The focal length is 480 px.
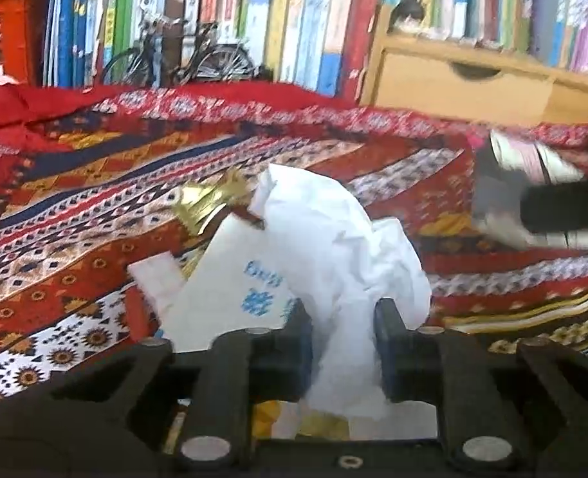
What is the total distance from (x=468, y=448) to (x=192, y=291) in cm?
21.4

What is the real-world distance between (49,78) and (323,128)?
0.999ft

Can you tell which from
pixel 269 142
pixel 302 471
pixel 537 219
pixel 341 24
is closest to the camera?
pixel 302 471

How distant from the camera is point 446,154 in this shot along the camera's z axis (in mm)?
477

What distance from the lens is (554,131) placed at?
21.99 inches

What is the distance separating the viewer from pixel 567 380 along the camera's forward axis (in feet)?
0.252

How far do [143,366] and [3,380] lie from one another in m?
0.185

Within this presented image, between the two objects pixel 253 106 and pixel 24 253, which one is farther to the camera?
pixel 253 106

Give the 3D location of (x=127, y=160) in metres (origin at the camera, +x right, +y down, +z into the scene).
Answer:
(-0.144, -0.064, 0.392)

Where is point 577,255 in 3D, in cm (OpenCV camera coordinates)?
(23.9, 1.9, 35.8)

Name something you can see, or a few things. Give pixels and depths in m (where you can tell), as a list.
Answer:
- gold wrapper [211,199]: 0.329 m
- wooden drawer box [469,84]: 0.519 m
- model bicycle [173,57]: 0.483 m
- packet [519,157]: 0.163 m
- crumpled white paper [340,226]
- patterned red cloth [577,302]: 0.314 m

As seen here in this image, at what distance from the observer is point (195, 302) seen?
25.6cm

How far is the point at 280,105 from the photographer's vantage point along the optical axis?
506 mm

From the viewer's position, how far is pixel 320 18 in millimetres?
506

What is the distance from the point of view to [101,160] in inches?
15.12

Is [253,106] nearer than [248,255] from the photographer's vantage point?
No

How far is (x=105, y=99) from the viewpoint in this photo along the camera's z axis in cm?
43.3

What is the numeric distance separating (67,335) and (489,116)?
20.36 inches
